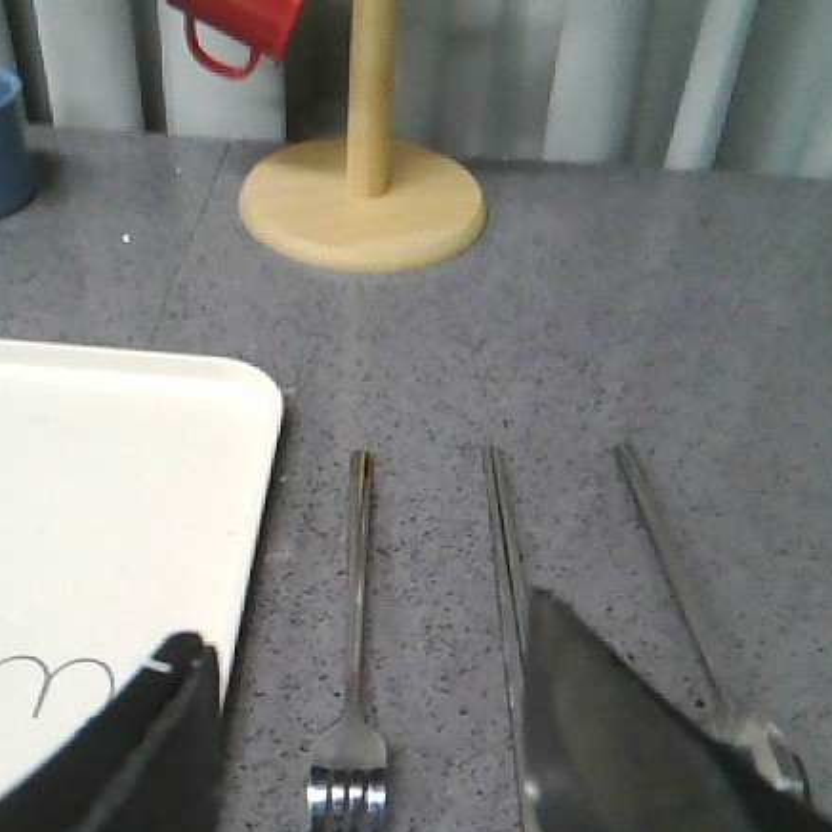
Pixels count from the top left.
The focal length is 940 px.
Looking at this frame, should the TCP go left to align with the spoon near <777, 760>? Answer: No
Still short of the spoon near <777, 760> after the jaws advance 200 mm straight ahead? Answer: No
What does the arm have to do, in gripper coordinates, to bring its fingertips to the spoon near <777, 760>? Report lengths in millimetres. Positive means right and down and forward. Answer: [134, 139, 159]
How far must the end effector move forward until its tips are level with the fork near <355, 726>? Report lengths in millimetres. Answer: 155
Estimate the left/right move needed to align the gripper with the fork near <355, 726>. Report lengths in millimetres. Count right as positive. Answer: -5
